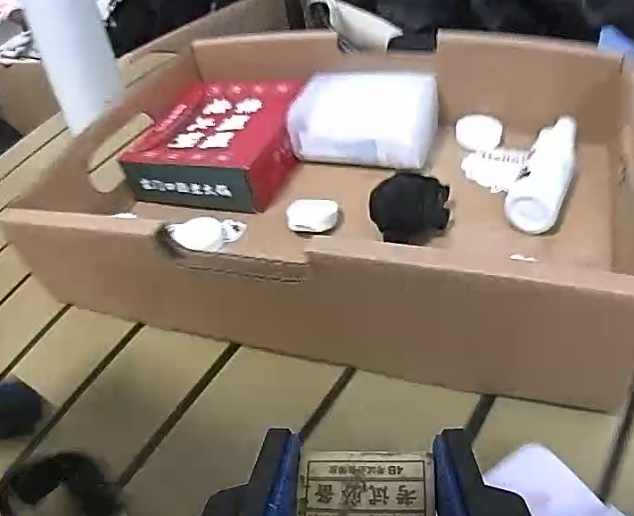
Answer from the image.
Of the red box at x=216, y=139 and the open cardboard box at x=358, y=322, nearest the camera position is the open cardboard box.
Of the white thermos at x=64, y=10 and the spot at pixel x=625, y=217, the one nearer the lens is the spot at pixel x=625, y=217.
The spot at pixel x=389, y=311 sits 195 millimetres from the camera.
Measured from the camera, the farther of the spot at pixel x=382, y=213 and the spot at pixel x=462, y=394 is the spot at pixel x=382, y=213.
